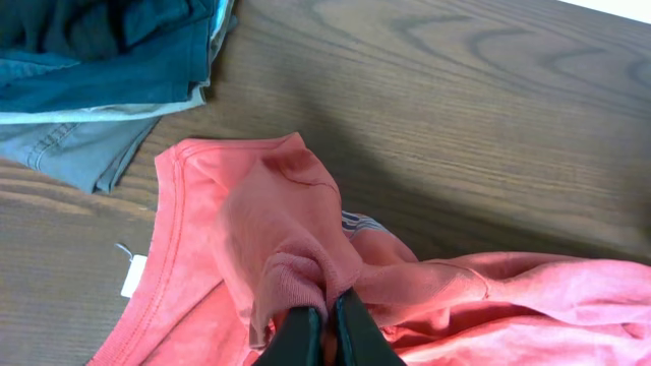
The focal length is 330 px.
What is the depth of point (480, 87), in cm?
38.2
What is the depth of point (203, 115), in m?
0.305
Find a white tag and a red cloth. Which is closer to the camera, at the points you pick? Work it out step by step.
White tag: pixel (138, 260), depth ≈ 26.5 cm
Red cloth: pixel (521, 314), depth ≈ 29.1 cm
Depths: 26.5 < 29.1
Closer to the camera: white tag
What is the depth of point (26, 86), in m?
0.230
